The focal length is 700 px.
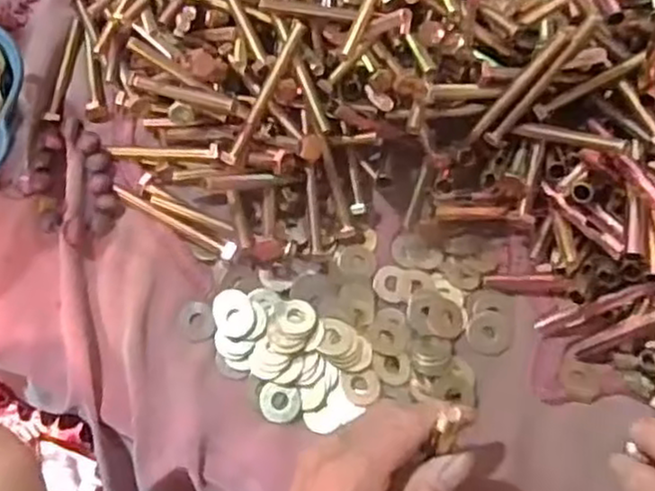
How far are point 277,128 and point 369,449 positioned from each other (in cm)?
20.9

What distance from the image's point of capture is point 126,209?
1.582ft

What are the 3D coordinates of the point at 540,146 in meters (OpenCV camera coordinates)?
(0.141, -0.071, 0.500)

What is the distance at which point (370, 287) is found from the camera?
48.1cm

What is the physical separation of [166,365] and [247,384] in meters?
0.052

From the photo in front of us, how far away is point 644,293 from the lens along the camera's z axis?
0.483 metres

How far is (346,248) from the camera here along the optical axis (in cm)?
48.8

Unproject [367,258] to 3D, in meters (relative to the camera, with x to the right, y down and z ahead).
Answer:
(0.023, 0.005, 0.489)

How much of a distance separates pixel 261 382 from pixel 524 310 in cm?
17.8

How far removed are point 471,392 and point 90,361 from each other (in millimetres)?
237

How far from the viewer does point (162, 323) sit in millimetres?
460

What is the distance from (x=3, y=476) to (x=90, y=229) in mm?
156

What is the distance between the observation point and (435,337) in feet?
1.560

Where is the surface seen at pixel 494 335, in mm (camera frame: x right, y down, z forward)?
(101, 53, 484)

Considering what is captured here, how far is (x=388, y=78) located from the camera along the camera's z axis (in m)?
0.472

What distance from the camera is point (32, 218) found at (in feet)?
1.519

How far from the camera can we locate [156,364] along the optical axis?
1.479 ft
